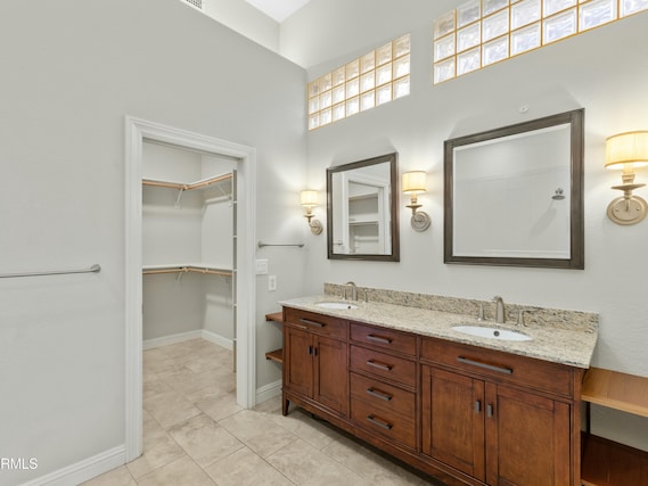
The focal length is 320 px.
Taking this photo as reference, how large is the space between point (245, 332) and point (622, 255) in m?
2.64

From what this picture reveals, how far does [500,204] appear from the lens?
213 centimetres

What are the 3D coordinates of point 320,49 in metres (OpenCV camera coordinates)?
(-0.04, -1.99, 3.30)

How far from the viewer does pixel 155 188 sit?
4.37m

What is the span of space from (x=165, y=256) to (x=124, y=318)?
253 cm

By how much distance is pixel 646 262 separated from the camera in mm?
1651

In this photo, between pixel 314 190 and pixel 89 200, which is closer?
pixel 89 200

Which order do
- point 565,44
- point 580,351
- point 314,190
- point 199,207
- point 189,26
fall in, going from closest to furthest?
1. point 580,351
2. point 565,44
3. point 189,26
4. point 314,190
5. point 199,207

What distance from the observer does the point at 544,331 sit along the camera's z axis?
6.00 ft

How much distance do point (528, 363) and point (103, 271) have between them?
8.07 feet

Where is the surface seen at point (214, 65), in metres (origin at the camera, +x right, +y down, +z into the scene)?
(-0.90, -1.46, 2.62)

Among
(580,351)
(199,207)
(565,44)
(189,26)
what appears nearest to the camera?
(580,351)

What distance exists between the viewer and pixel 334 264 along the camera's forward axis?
3107 mm

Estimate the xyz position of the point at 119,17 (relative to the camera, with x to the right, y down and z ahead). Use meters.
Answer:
(-1.36, -1.49, 2.11)

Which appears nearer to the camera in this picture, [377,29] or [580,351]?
[580,351]

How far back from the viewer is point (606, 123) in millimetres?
1767

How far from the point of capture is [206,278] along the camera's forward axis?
15.6 ft

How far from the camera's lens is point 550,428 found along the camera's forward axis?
1.44m

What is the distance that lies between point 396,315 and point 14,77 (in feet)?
8.72

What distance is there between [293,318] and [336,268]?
0.70m

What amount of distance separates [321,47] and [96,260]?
9.35ft

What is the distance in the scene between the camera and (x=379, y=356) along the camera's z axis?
206 cm

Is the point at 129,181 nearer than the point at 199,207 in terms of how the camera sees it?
Yes
